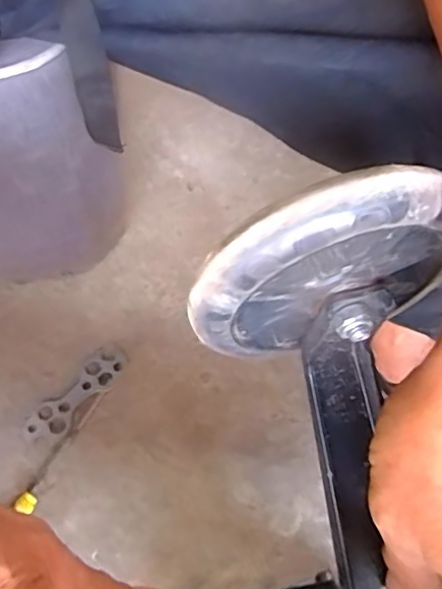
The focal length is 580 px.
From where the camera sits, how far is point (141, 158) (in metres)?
0.739

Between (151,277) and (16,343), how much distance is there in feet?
0.545

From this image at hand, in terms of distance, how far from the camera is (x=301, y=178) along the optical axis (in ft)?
2.468

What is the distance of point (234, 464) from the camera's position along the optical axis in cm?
59.7

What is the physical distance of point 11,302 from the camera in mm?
661

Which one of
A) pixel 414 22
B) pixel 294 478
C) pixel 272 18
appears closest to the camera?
pixel 414 22

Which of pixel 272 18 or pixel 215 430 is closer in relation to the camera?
pixel 272 18

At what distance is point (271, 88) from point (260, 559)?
434 millimetres

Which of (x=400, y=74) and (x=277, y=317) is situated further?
(x=400, y=74)

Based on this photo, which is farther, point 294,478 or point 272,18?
point 294,478

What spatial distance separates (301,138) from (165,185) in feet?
1.375

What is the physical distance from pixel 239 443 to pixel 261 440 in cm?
2.3

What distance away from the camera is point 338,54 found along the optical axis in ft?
0.873

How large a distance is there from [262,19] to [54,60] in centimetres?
16.8

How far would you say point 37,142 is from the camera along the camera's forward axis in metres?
0.447

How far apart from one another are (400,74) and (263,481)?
438 mm

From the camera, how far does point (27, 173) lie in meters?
0.482

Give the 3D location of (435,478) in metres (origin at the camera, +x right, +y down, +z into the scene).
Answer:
(0.060, 0.052, 0.170)

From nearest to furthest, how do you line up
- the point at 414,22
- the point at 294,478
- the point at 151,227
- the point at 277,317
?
the point at 277,317, the point at 414,22, the point at 294,478, the point at 151,227

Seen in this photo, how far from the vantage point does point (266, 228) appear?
17.4 centimetres

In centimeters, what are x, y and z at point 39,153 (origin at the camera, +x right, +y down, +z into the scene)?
(-14.7, -11.3, 46.2)

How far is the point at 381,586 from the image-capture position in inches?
9.21

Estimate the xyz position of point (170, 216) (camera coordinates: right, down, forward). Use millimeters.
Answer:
(-63, -96, 711)
